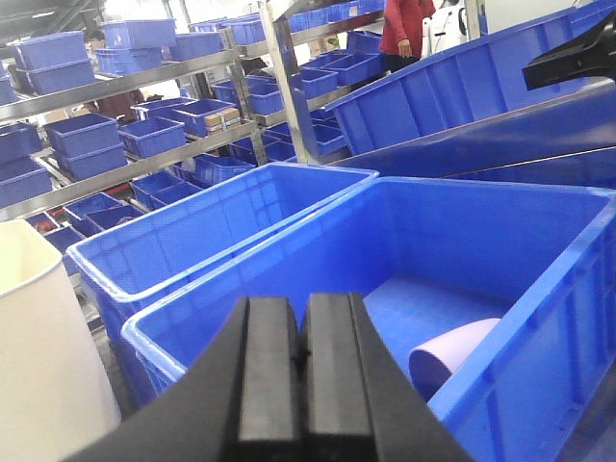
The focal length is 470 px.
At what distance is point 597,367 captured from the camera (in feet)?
1.517

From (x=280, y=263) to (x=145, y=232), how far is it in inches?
13.87

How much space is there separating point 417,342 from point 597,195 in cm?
25.6

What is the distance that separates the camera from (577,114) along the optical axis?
55.6cm

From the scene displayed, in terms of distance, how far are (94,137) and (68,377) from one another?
2.770 metres

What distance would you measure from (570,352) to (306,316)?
1.314ft

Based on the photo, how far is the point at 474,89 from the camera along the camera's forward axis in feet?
2.837

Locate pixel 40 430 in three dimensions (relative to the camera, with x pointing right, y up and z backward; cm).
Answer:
(-27.4, -23.2, -50.1)

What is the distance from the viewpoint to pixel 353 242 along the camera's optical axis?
0.672 meters

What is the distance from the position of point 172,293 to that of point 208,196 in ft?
1.330

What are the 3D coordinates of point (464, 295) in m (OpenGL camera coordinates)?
(0.223, -0.117, -0.650)

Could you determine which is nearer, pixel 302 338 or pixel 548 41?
pixel 302 338

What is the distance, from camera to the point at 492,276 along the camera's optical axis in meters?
0.620

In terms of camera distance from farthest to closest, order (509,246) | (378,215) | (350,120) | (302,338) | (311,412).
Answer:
(350,120), (378,215), (509,246), (302,338), (311,412)

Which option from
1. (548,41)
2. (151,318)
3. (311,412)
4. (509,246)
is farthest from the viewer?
(548,41)

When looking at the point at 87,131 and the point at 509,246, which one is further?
the point at 87,131

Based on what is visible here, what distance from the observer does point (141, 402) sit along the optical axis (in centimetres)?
64.3

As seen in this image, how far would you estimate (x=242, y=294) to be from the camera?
557 mm

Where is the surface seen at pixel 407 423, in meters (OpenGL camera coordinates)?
(0.017, -0.033, -0.074)

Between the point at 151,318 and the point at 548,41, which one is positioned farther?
the point at 548,41

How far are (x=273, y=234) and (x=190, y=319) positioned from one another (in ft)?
0.546

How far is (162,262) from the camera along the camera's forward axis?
861mm

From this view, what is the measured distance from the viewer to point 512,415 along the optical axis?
1.161 feet
